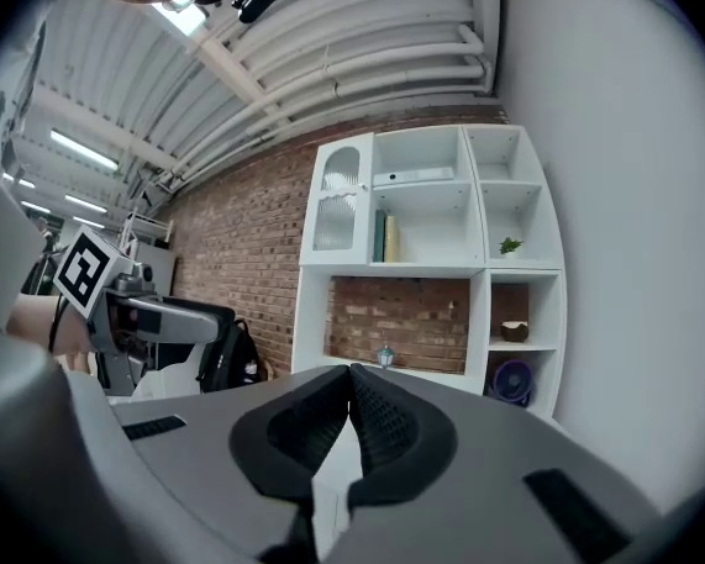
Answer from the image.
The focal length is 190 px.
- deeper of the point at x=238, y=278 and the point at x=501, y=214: The point at x=238, y=278.
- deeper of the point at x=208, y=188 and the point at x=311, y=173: The point at x=208, y=188.
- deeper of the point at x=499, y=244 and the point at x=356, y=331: The point at x=356, y=331.
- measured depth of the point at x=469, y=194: 25 inches.
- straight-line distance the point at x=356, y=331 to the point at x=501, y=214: 38 inches.
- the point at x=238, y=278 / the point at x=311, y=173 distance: 42 inches.
